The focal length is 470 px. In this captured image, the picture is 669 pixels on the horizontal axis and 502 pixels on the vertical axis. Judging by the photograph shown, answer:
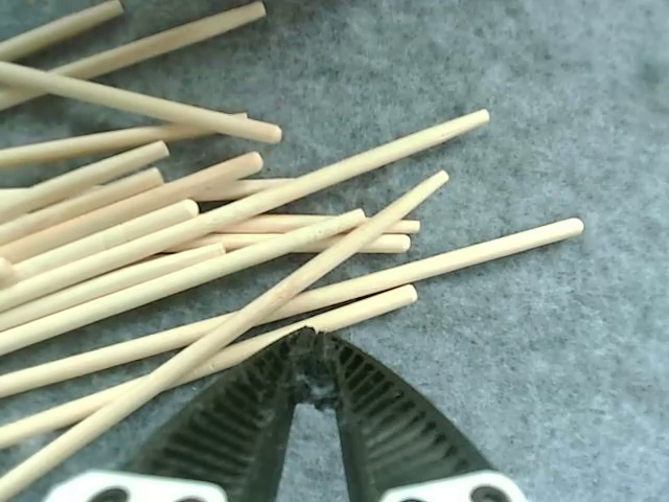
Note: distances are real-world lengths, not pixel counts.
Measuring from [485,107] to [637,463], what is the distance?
12.0 cm

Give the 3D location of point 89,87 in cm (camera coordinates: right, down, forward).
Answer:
(-7.2, -4.6, 13.3)

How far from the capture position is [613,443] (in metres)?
0.142

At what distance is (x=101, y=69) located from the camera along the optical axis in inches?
5.57

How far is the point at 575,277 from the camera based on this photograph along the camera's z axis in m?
0.149

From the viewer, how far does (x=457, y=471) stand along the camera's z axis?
0.259ft

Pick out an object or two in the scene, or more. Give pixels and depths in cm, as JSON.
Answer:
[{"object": "loose chopsticks", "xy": [105, 241], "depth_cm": 12.8}, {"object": "grey carpet", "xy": [544, 104], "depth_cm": 15.8}]

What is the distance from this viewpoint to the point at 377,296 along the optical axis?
0.460ft

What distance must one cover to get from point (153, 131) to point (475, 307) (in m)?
0.109

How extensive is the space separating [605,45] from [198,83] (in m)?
0.139

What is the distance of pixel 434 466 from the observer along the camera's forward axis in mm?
80

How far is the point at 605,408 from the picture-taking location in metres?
0.144

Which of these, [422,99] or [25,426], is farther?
[422,99]

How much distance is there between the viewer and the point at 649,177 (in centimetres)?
15.7

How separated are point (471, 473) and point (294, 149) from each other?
104 millimetres

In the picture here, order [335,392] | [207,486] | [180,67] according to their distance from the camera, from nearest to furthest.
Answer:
[207,486] → [335,392] → [180,67]

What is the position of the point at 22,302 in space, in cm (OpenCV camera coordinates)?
(-8.6, 1.4, 12.5)

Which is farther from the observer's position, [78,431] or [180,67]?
[180,67]
